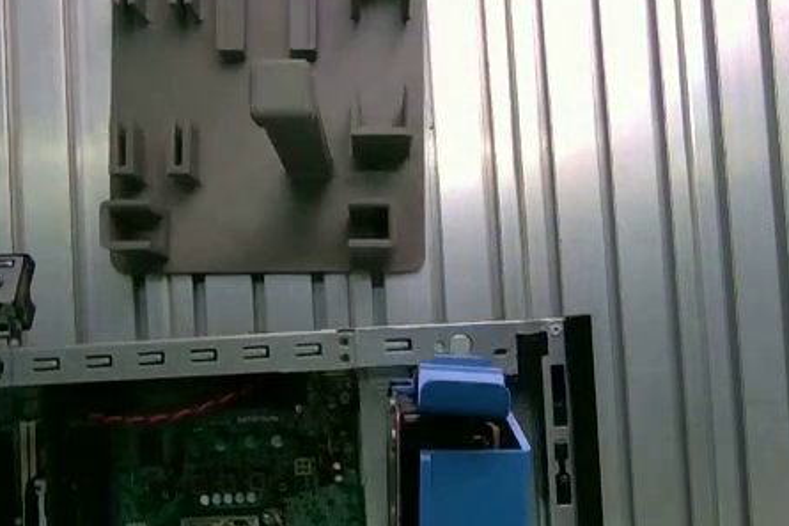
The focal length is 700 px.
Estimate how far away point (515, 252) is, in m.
0.47
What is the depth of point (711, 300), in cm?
47.6
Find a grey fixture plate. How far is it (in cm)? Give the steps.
Position in the image: (203, 119)
Edges: (112, 107), (422, 107)
Span in pixels = 422 - 112 = 310 px
Actual span ~ 20.5 cm
Depth = focal length * actual span / span in pixels = 700 * 20.5 / 310 = 46.3 cm
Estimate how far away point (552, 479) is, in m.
0.30
